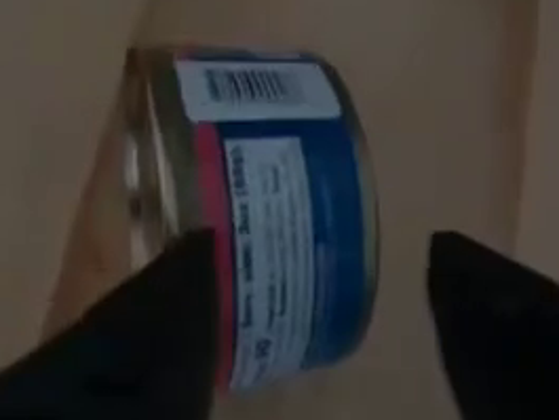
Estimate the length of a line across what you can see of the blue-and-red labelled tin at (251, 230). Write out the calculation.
Physical size: about 7.1 cm
Edge pixels: (251, 51), (251, 389)
Size in the image = 389 - 51 = 338 px
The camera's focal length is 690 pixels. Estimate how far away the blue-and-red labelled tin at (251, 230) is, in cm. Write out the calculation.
Distance from the camera = focal length * physical size / size in the image = 690 * 7.1 / 338 = 14.5 cm
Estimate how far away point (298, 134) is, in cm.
13.6
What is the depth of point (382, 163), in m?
0.232
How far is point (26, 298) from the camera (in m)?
0.200
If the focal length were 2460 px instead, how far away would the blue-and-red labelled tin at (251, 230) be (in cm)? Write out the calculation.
Distance from the camera = focal length * physical size / size in the image = 2460 * 7.1 / 338 = 51.7 cm
